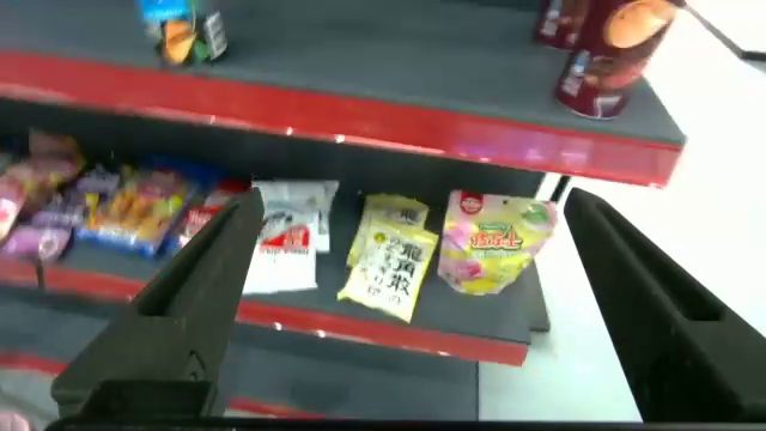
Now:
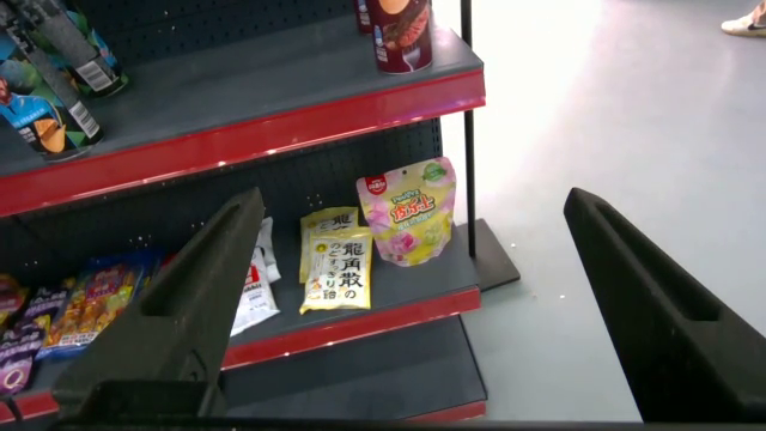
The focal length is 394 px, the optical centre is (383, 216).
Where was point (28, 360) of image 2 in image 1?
[66, 232]
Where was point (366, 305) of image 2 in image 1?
[407, 318]
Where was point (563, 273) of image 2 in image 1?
[594, 344]
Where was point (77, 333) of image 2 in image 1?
[118, 226]
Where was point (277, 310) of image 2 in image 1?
[314, 285]
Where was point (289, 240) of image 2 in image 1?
[348, 213]
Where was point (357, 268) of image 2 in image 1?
[409, 274]
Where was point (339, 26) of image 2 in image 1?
[507, 21]
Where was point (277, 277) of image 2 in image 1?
[325, 250]
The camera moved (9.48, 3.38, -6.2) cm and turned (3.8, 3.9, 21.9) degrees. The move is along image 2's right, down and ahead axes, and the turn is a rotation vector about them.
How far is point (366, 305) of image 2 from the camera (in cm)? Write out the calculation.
Match in image 1: (407, 318)
Lens distortion: small
Without the rotation = (407, 318) rotated by (-3.8, -3.9, -21.9) degrees = (423, 334)
Shift in x = 423 - 366 = 57 px
Pixels from centre = 423 - 383 = 40 px
Depth = (focal length * move right - pixels from centre * move ahead) / shift = (394 * 9.48 - 40 * (-6.2)) / 57 = (3735.12 - (-248)) / 57 = 3983.12 / 57 = 69.9 cm
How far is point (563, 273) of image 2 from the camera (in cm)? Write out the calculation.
Match in image 1: (594, 344)
Lens distortion: small
Without the rotation = (594, 344) rotated by (-3.8, -3.9, -21.9) degrees = (601, 285)
Shift in x = 601 - 563 = 38 px
Pixels from centre = 601 - 383 = 218 px
Depth = (focal length * move right - pixels from centre * move ahead) / shift = (394 * 9.48 - 218 * (-6.2)) / 38 = (3735.12 - (-1351.6)) / 38 = 5086.72 / 38 = 133.9 cm
